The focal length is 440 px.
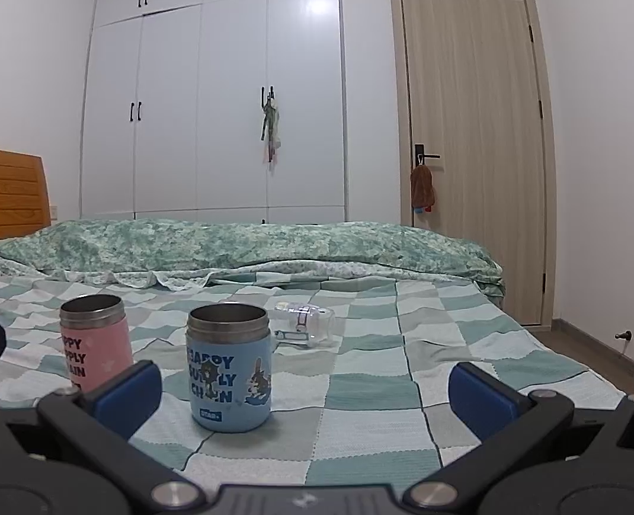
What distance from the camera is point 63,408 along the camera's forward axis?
0.076m

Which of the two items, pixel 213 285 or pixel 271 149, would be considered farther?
pixel 271 149

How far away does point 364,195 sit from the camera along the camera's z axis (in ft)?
7.839

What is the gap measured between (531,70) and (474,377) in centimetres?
268.6

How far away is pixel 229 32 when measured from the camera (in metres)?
2.384

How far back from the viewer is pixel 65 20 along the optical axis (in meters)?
2.186

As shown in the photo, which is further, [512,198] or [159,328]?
[512,198]

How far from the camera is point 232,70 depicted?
94.63 inches

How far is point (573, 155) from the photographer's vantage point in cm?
205.0

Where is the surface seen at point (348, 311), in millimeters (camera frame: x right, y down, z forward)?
(64, 109, 888)

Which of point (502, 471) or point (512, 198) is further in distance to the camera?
point (512, 198)

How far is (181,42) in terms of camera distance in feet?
7.939

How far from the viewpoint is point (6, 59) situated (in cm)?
174.8

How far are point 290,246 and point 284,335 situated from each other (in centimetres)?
60.1

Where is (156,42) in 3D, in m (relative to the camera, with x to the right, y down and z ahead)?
(-1.013, -1.369, 2.436)

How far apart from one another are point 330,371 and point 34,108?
2.449 meters

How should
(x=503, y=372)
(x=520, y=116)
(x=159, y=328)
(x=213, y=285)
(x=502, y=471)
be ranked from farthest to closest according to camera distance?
(x=520, y=116) > (x=213, y=285) > (x=159, y=328) > (x=503, y=372) > (x=502, y=471)

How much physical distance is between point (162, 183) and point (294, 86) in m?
0.965

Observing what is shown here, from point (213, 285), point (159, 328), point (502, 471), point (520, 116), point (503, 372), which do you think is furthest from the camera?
point (520, 116)

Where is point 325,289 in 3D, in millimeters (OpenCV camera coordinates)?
(22, 83, 1145)

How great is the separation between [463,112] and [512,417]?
97.70 inches

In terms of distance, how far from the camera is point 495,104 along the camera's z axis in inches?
89.12

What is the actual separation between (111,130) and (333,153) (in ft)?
4.675
